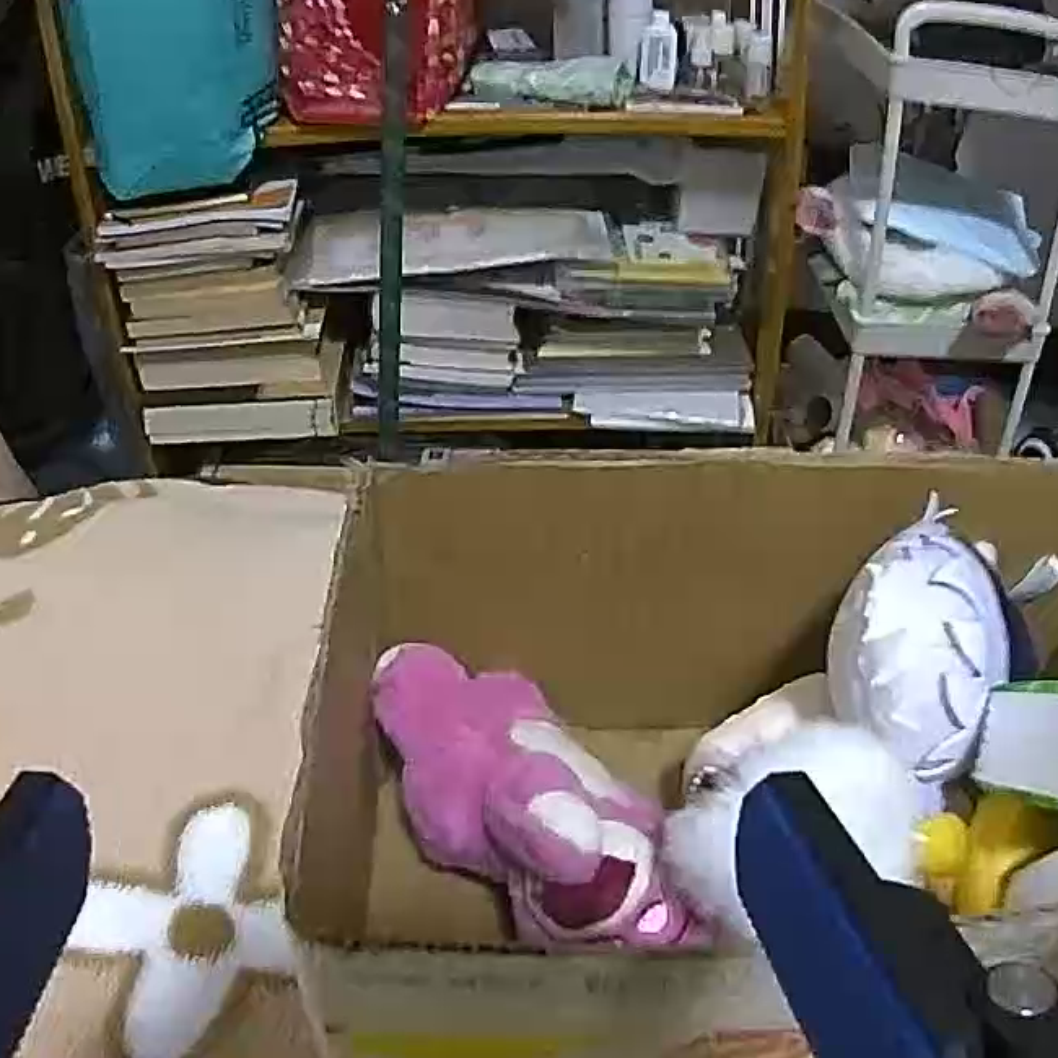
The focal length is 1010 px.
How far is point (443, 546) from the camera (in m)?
0.287
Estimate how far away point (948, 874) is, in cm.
20.7
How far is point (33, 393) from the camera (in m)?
1.094
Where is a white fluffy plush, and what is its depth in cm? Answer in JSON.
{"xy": [866, 782], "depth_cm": 20.5}
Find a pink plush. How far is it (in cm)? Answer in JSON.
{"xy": [505, 796], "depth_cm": 23.7}
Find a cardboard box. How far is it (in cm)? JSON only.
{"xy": [658, 591], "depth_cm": 29.4}
